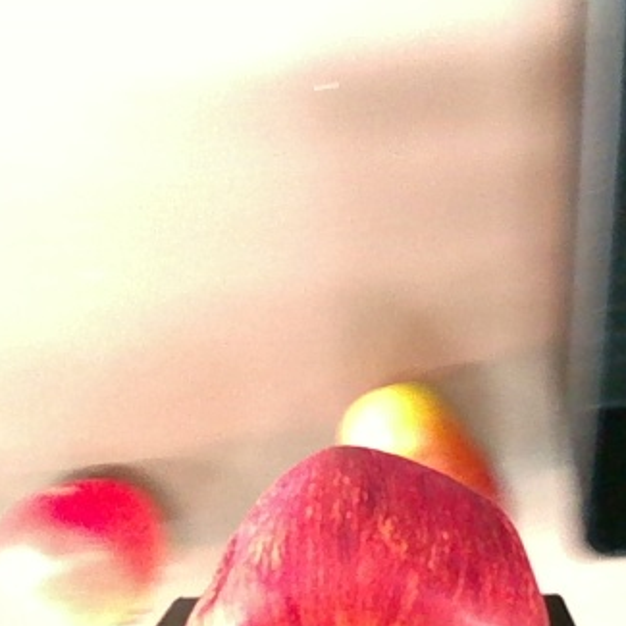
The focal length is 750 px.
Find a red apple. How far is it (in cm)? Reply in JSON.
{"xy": [79, 547], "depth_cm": 36.2}
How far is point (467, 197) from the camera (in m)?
0.339
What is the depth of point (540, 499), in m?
0.423
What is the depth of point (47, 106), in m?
0.317
